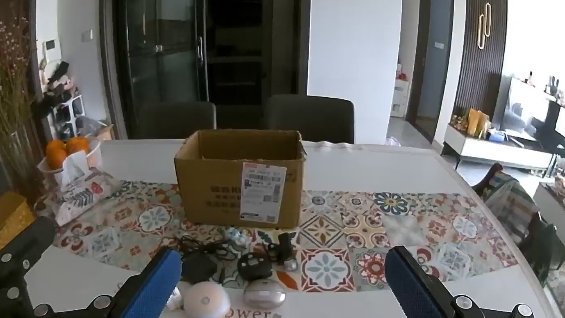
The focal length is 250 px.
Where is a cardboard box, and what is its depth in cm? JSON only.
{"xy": [211, 161], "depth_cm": 42.3}
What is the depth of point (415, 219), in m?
0.524
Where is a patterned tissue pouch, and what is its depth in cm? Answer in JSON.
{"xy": [68, 202], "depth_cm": 45.4}
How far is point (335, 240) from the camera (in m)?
0.476
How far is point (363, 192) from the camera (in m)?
0.621
